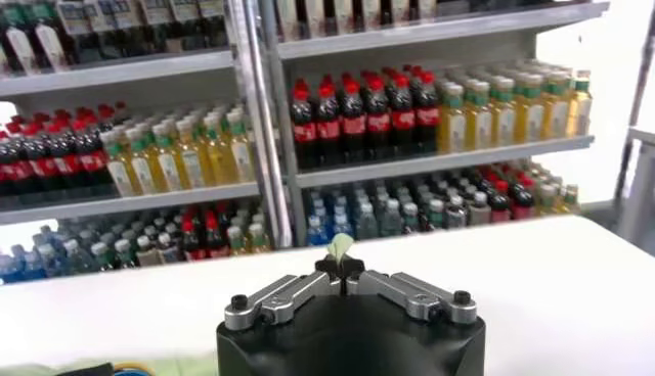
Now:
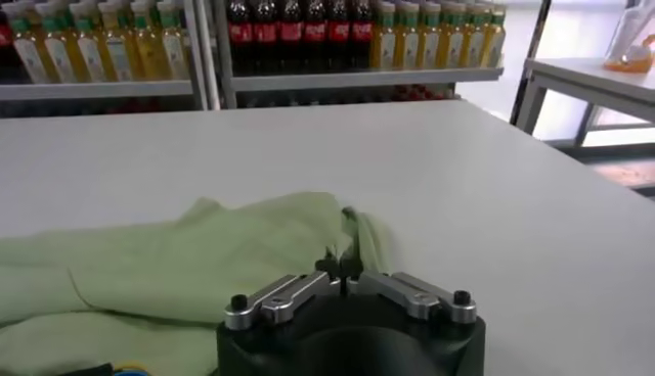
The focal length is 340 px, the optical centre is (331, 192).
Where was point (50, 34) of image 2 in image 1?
[136, 153]
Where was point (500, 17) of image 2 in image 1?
[585, 83]
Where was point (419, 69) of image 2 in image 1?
[495, 147]
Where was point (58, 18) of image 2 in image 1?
[143, 140]
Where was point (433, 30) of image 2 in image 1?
[507, 105]
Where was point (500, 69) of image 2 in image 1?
[591, 137]
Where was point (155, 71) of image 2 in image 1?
[224, 175]
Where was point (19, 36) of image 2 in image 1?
[112, 158]
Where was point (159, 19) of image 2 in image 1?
[228, 128]
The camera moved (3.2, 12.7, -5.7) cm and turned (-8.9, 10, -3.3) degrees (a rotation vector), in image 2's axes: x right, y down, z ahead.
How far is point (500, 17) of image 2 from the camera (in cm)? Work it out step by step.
Match in image 1: (585, 83)
Lens distortion: small
Corrected for the turn = (585, 83) rotated by (8.9, -10, 3.3) degrees = (520, 50)
Parallax in y = 50 - 17 = 33 px
Pixels from centre = 50 - 192 = -142 px
Depth = (focal length * move down - pixels from centre * move ahead) / parallax = (340 * 12.7 - (-142) * (-5.7)) / 33 = (4318 - 809.4) / 33 = 3508.6 / 33 = 106.3 cm
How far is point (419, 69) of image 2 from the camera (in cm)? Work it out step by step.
Match in image 1: (495, 147)
Lens distortion: small
Corrected for the turn = (495, 147) rotated by (8.9, -10, 3.3) degrees = (434, 104)
Parallax in y = 104 - 69 = 35 px
Pixels from centre = 104 - 192 = -88 px
Depth = (focal length * move down - pixels from centre * move ahead) / parallax = (340 * 12.7 - (-88) * (-5.7)) / 35 = (4318 - 501.6) / 35 = 3816.4 / 35 = 109.0 cm
